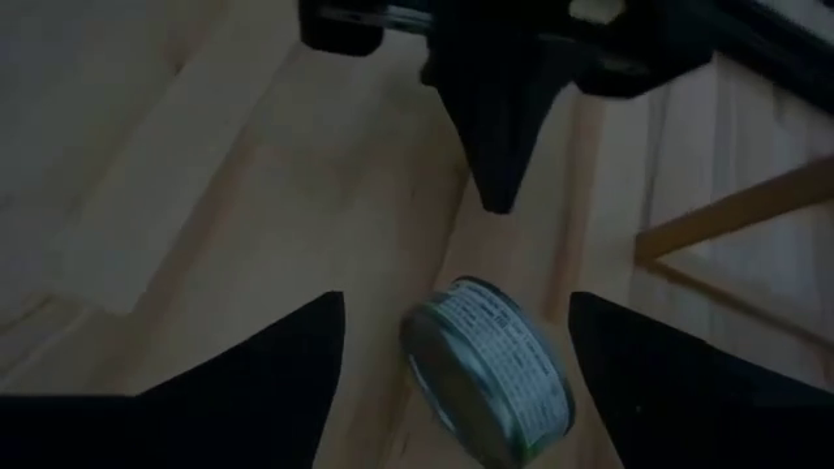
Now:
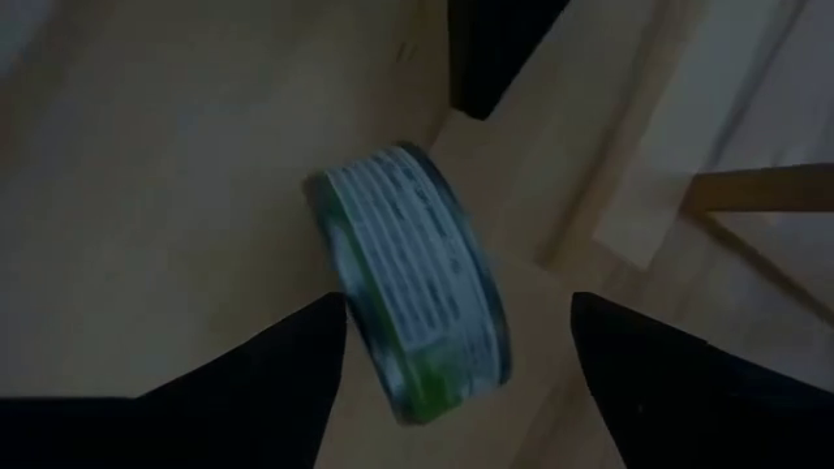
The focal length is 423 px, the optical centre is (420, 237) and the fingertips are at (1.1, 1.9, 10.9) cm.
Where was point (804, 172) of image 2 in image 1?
[716, 205]
